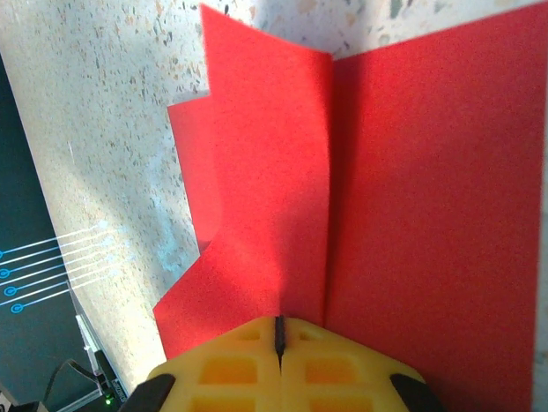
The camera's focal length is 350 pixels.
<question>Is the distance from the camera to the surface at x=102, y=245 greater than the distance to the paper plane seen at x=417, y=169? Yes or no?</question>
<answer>yes</answer>
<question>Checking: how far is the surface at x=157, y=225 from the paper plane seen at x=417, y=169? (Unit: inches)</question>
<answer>5.1 inches</answer>
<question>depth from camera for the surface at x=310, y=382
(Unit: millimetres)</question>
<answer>64 millimetres</answer>
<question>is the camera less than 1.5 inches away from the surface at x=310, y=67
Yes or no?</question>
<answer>no</answer>
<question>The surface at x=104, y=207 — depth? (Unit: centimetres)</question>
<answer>23.3 centimetres</answer>
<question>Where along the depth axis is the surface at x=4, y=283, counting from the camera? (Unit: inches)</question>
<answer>23.5 inches</answer>
